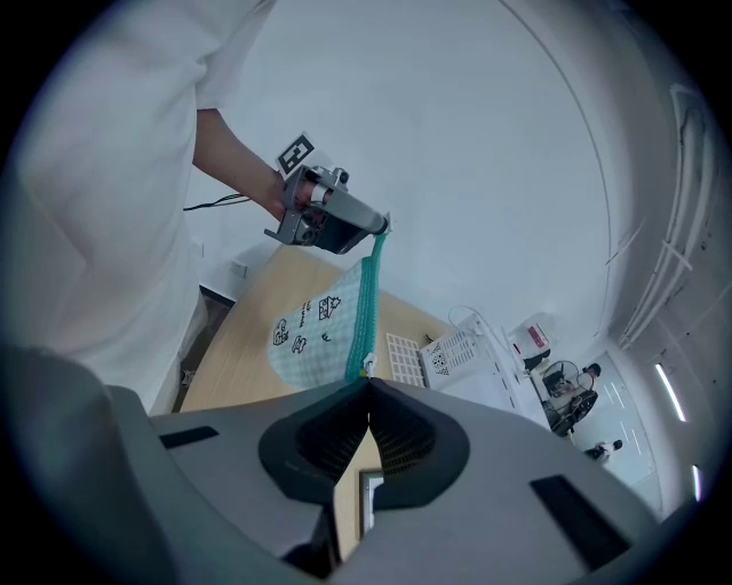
From where the picture was taken, the spot at column 391, row 290 is about 95.8 cm away.
The distance of the spot at column 329, row 198 from the spot at column 391, row 290 is about 79.0 cm.
Of the two, the spot at column 247, row 209 and the spot at column 515, row 329, the one nearest the camera is the spot at column 247, row 209.
In this image, the depth of the spot at column 329, row 198 is roughly 19.6 cm.
Measured from the camera, the farther of the spot at column 416, row 373 and the spot at column 525, row 326 is the spot at column 525, row 326.
The spot at column 434, row 169 lies at roughly 57.3 cm from the camera.
